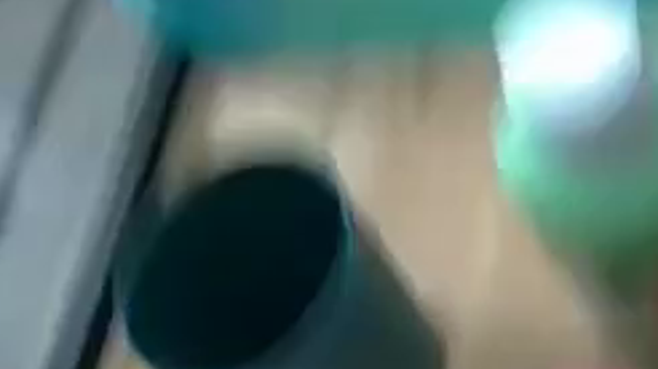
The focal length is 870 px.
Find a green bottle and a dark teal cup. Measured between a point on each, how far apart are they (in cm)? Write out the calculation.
Green bottle: pixel (621, 185), depth ≈ 17.5 cm
Dark teal cup: pixel (268, 308), depth ≈ 31.6 cm
Gap across the image ≈ 9.3 cm
Depth gap = 31.6 − 17.5 = 14.1 cm
Total distance = √(gap across the image² + depth gap²) = √(9.3² + 14.1²) = 16.9 cm
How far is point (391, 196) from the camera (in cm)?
37.4
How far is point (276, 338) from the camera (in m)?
0.32
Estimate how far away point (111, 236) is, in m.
0.42
